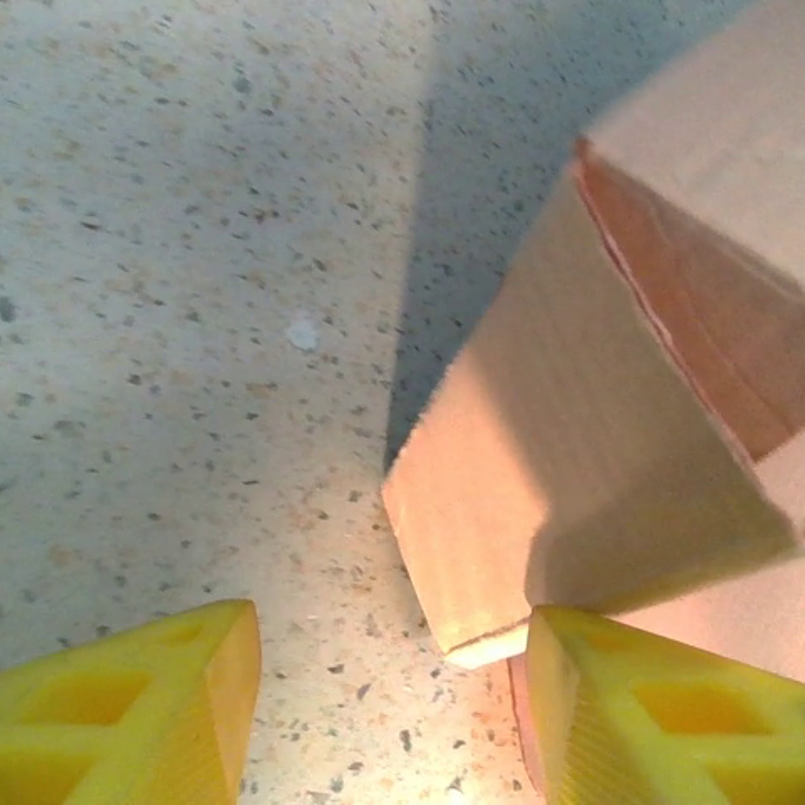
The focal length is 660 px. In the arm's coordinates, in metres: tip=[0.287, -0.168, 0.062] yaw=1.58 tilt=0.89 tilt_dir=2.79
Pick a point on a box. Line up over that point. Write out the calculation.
Box: pixel (631, 443)
Spot straight below the gripper: (299, 638)
Gap right in the image ≈ 0.016 m
Gap up in the image ≈ 0.023 m
Image right, in the arm's axes = (cos(yaw), sin(yaw)) = (cos(1.58), sin(1.58)) = (-0.009, 1.000)
Image up, in the arm's axes = (-sin(yaw), cos(yaw)) = (-1.000, -0.009)
Move = gap right * image right + gap up * image up = 0.016 * (-0.009, 1.000) + 0.023 * (-1.000, -0.009) = (-0.023, 0.016) m
New position = tip + move = (0.287, -0.168) + (-0.023, 0.016) = (0.264, -0.152) m
Length of the move = sqrt((-0.023)^2 + 0.016^2) = 0.028 m
Already lined up (within 0.02 m)? 0.028 >= 0.02, so no
